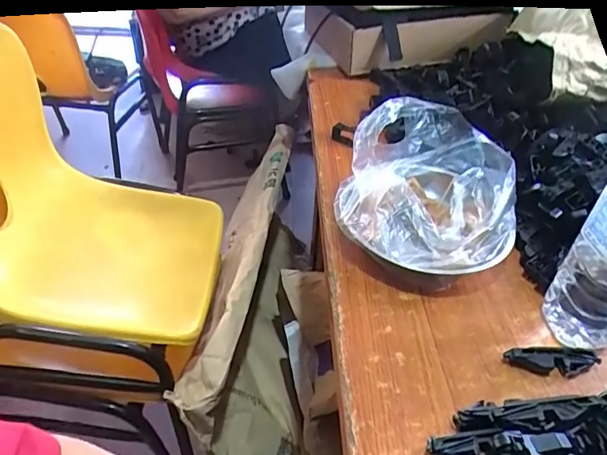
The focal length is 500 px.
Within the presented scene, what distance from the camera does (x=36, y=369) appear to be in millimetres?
666

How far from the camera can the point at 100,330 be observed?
633 mm

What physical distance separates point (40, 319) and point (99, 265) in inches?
6.41

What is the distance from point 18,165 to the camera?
81.4 cm

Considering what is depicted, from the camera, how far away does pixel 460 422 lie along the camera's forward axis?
0.379 m

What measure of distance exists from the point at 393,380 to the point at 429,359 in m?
0.042

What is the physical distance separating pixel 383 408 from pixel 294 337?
460 mm

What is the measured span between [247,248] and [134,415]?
29.8 cm

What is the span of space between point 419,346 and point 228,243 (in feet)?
2.044

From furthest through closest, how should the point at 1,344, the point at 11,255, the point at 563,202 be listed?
the point at 11,255 > the point at 1,344 > the point at 563,202

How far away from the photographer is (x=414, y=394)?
40.8 centimetres

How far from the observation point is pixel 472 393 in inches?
16.25

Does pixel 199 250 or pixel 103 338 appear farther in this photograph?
pixel 199 250

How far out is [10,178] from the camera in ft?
2.714

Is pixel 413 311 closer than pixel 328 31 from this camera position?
Yes

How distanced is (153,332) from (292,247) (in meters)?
0.661

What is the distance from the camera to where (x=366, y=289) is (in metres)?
0.488

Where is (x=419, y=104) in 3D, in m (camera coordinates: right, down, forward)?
(0.148, -0.156, 0.632)

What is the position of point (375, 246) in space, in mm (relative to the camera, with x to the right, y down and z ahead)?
(70, 18, 486)

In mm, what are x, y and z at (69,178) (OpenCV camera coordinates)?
(-394, -83, 839)

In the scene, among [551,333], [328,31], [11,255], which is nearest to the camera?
[551,333]

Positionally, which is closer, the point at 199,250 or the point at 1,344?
the point at 1,344

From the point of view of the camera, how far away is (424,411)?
397 millimetres
